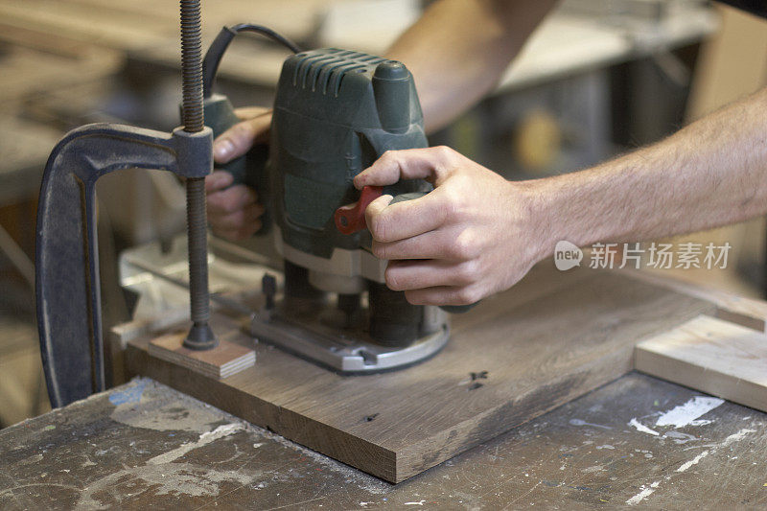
> From the camera, how far is the clamp jaw at pixel <81, 243> in m? Use a full sentence.
The clamp jaw at pixel <81, 243> appears at a camera distance of 1.075 metres.
> How much jaw opening does the red router lever at pixel <357, 211> require in m? Use a full sentence.
Width-wise, the red router lever at pixel <357, 211> comes in at 0.022 metres.
> Along its longest axis, how long is the scrap wood piece at pixel <203, 360> in m? Use a full sentence.
The real-world length of the scrap wood piece at pixel <203, 360> comes to approximately 0.092 metres.
> Work out how far the clamp jaw at pixel <81, 243> is from the plunge router at pixel <316, 220>. Give it in m. Use a full sentence.
The real-world distance between the clamp jaw at pixel <81, 243> and the plunge router at pixel <316, 220> is approximately 0.196 metres.
> What is the real-world size of the plunge router at pixel <316, 220> at its longest in m? Use a full sentence.
The longest measurement of the plunge router at pixel <316, 220> is around 0.271 metres.
> Guess how far the scrap wood piece at pixel <203, 360> is from the lens. Give it in m. Use a full sentence.
The range from the camera to the scrap wood piece at pixel <203, 360> is 1.092 metres.
